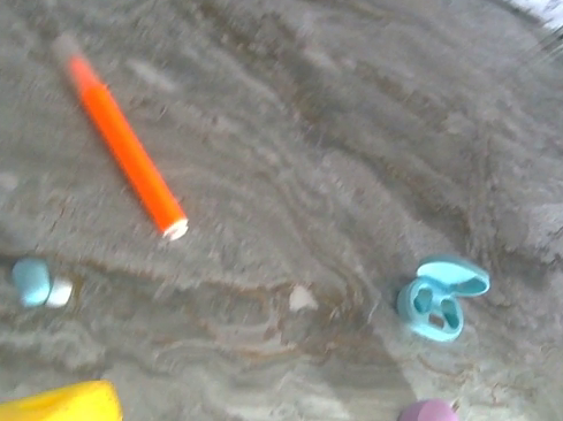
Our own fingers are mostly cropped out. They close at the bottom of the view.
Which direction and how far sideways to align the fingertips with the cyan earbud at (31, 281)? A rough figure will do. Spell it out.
Fifteen centimetres to the left
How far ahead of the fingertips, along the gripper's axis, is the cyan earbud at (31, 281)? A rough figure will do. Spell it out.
Eleven centimetres
